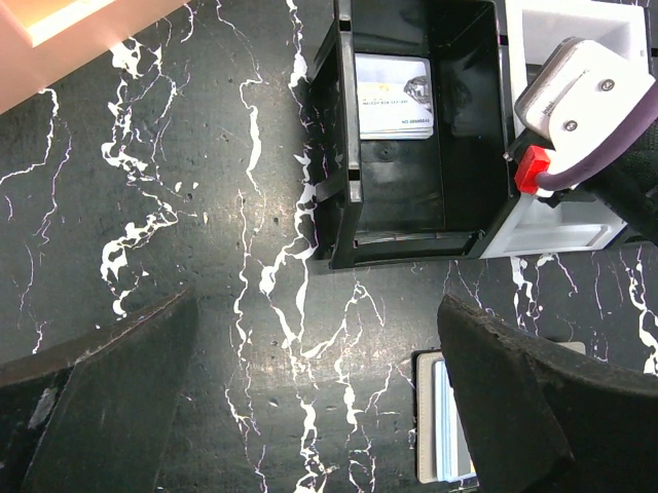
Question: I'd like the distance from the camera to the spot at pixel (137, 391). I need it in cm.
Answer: From the lens, the spot at pixel (137, 391) is about 10.1 cm away.

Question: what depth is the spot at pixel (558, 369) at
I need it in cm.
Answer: The spot at pixel (558, 369) sits 7.8 cm from the camera.

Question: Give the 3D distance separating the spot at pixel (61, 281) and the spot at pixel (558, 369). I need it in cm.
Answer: The distance of the spot at pixel (61, 281) from the spot at pixel (558, 369) is about 28.8 cm.

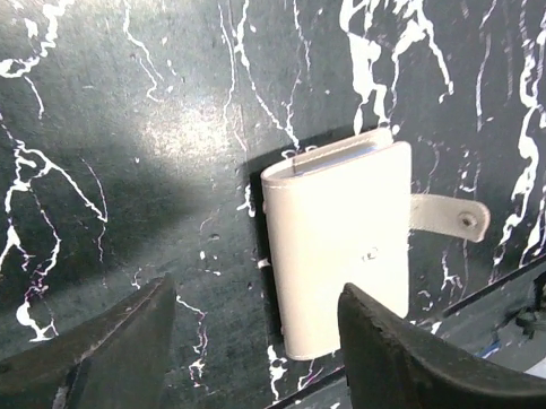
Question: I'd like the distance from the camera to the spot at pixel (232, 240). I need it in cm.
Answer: From the lens, the spot at pixel (232, 240) is about 20.3 cm away.

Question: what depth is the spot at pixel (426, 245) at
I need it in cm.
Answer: The spot at pixel (426, 245) sits 28.4 cm from the camera.

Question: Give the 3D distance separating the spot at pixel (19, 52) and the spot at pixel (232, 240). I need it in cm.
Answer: The distance of the spot at pixel (19, 52) from the spot at pixel (232, 240) is about 10.9 cm.

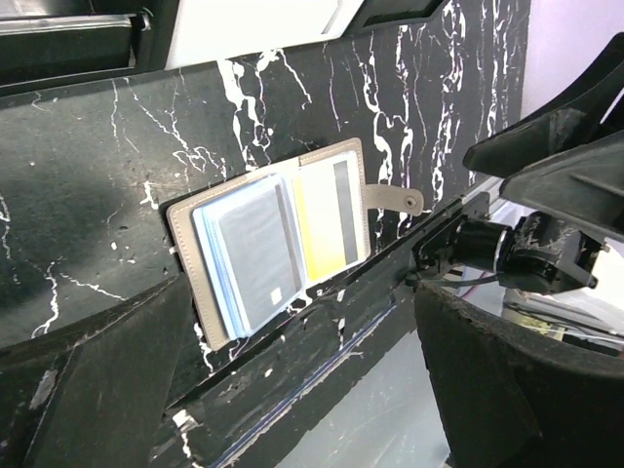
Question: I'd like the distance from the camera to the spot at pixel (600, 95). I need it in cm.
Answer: From the lens, the spot at pixel (600, 95) is about 23.0 cm away.

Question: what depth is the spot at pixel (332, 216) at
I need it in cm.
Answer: The spot at pixel (332, 216) sits 29.1 cm from the camera.

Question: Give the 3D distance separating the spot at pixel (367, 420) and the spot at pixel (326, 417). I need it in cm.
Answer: The distance of the spot at pixel (367, 420) from the spot at pixel (326, 417) is about 9.0 cm.

